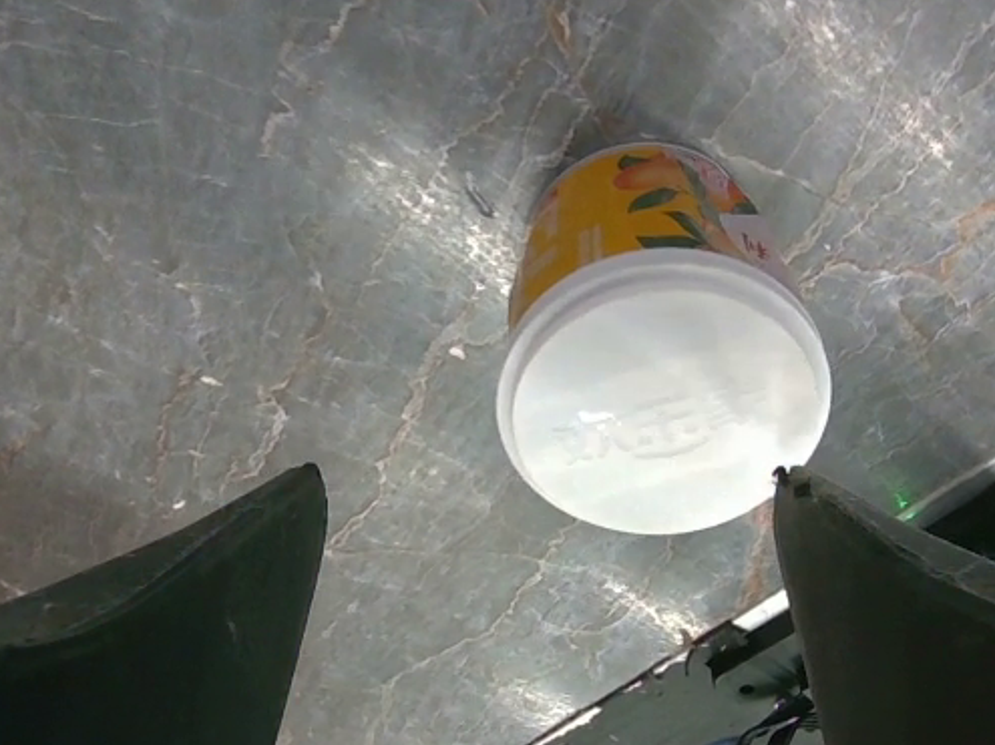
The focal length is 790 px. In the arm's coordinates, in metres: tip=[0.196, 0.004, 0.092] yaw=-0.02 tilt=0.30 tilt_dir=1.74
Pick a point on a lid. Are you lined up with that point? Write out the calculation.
Lid: pixel (662, 414)
Going straight down, the gripper lands at: (550, 455)
Offset right in the image ≈ 0.022 m
Offset up in the image ≈ 0.010 m
Image right, in the arm's axes = (cos(yaw), sin(yaw)) = (cos(-0.02), sin(-0.02)) = (1.000, -0.020)
Image up, in the arm's axes = (-sin(yaw), cos(yaw)) = (0.020, 1.000)
Move = offset right × image right + offset up × image up = 0.022 × (1.000, -0.020) + 0.010 × (0.020, 1.000) = (0.022, 0.010) m
Goal = tip + move = (0.196, 0.004) + (0.022, 0.010) = (0.218, 0.014) m
Distance to move = √(0.022² + 0.010²) = 0.024 m
Lined up (within 0.02 m)? 0.024 ≥ 0.02, so no
